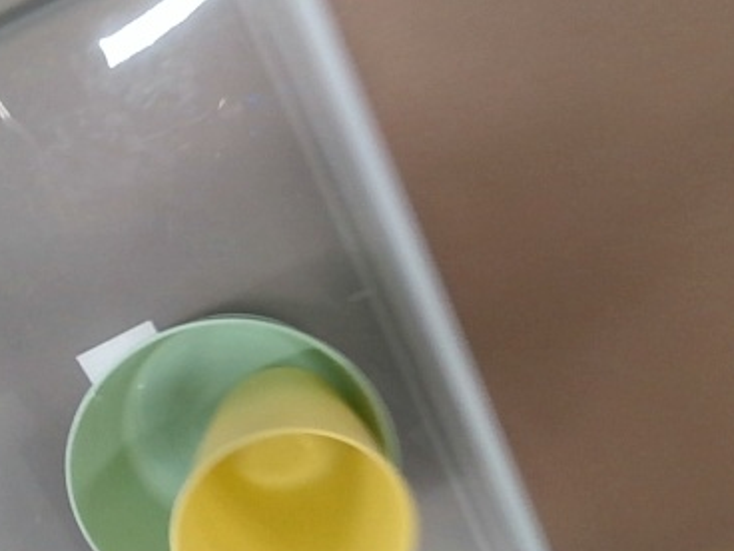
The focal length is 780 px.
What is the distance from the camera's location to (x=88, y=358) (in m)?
0.306

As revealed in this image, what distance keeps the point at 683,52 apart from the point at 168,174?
0.201 metres

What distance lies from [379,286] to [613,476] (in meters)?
0.137

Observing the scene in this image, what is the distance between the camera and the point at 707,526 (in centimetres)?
36.0

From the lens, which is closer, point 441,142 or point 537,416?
point 441,142

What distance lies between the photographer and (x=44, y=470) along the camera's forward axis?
0.315 metres

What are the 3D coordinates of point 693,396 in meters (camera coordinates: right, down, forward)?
(0.138, 0.052, 0.343)

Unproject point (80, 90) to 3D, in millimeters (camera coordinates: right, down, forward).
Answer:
(-107, -69, 281)

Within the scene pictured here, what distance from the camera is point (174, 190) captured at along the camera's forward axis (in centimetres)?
29.4

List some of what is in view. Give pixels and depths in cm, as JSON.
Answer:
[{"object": "mint-green bowl", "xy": [132, 456], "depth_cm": 31.8}]

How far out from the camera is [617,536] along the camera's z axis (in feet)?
1.168

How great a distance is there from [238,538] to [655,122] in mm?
224

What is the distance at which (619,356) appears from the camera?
33.5 centimetres

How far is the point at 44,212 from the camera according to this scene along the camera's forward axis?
290 millimetres

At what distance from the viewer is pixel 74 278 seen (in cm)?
29.7

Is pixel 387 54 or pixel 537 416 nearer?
pixel 387 54

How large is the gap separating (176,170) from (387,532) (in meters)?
0.153

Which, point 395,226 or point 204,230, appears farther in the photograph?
point 204,230
